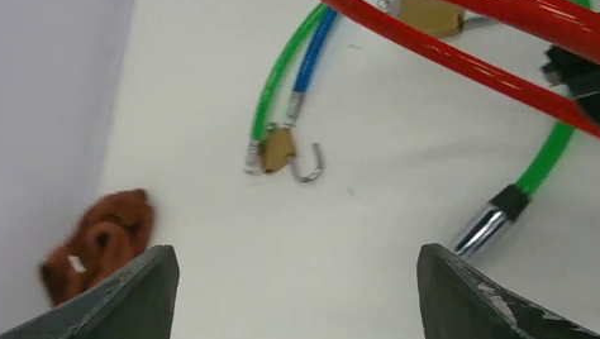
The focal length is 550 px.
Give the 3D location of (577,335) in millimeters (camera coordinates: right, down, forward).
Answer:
(44, 27, 86)

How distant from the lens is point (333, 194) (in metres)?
0.460

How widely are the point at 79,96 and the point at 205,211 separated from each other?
310 millimetres

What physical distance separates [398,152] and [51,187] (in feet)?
1.547

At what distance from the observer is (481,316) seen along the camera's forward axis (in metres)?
0.096

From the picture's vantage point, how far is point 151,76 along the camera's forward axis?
0.714 m

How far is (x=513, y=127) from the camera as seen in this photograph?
0.378 meters

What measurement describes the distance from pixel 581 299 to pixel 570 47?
213 mm

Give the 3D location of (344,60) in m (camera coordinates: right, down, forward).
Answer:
(0.041, -0.099, 0.501)

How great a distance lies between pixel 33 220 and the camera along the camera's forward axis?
2.188 ft

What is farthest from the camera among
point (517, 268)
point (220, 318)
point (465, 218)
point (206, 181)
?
point (206, 181)

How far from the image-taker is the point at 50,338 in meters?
0.084

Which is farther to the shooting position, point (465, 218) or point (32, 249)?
point (32, 249)

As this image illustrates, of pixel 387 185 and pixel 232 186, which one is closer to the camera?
pixel 387 185

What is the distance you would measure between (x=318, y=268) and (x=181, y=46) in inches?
14.74

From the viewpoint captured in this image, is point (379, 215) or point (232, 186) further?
point (232, 186)

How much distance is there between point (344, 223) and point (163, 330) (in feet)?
1.032

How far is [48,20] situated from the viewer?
73.1cm

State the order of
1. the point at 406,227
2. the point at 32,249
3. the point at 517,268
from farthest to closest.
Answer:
the point at 32,249
the point at 406,227
the point at 517,268

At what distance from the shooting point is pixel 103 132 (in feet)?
2.459

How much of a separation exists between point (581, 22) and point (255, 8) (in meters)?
0.499

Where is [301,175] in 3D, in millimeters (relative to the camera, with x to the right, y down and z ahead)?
(2, 5, 487)

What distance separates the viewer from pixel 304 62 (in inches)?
20.22
